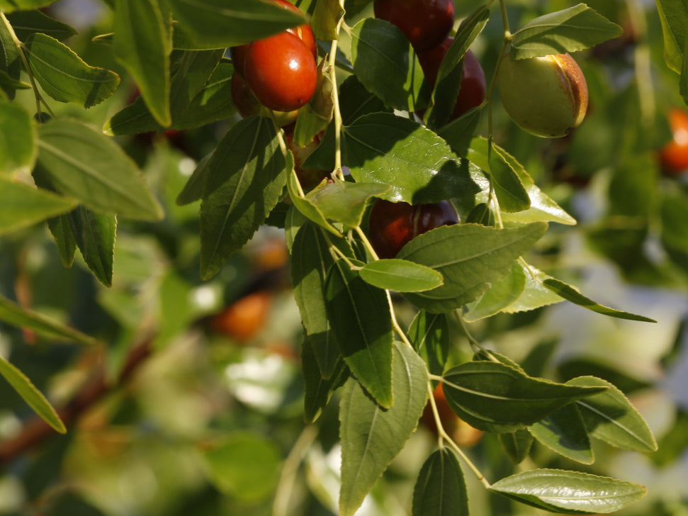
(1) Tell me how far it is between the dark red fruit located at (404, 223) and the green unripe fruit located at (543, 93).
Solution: 5.3 cm
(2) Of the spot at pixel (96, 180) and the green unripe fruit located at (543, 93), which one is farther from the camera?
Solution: the green unripe fruit located at (543, 93)
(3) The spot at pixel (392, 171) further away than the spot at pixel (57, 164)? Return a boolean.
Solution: true
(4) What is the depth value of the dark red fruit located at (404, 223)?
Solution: 34.0 cm
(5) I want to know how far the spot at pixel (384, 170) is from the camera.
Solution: 32.7 cm
